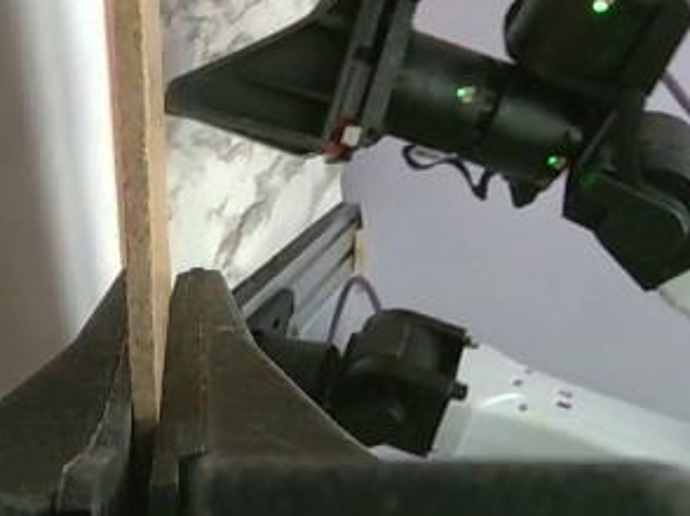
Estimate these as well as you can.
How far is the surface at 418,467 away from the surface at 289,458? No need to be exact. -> 4 centimetres.
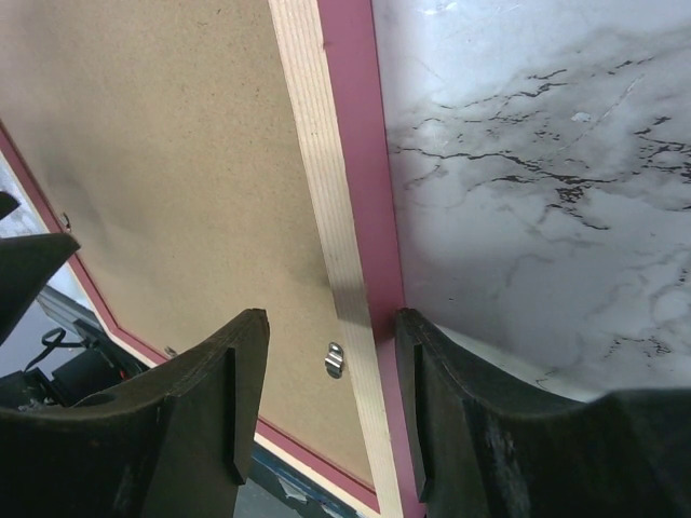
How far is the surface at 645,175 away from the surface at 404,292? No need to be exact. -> 8 centimetres.
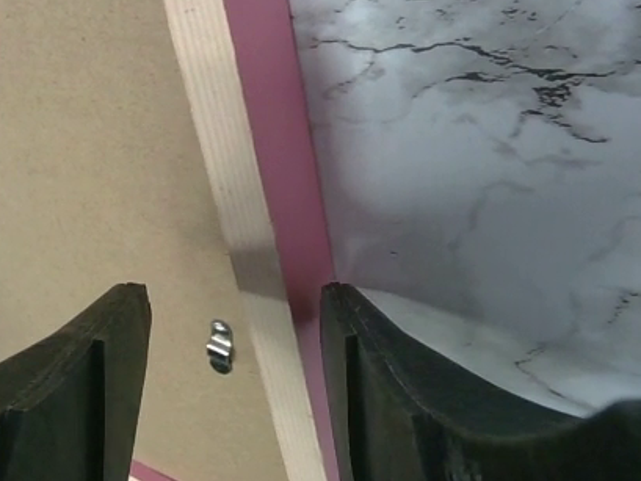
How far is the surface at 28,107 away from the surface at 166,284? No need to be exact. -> 7 centimetres.
